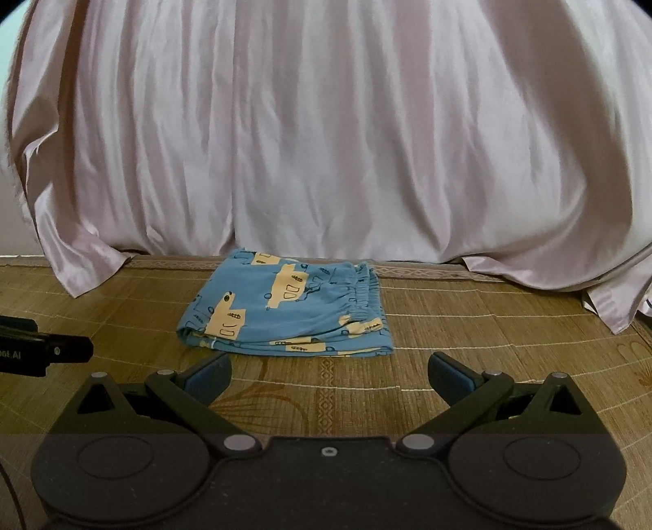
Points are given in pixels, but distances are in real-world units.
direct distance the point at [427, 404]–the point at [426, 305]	7 inches
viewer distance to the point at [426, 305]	16 inches
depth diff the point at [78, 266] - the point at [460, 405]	12 inches
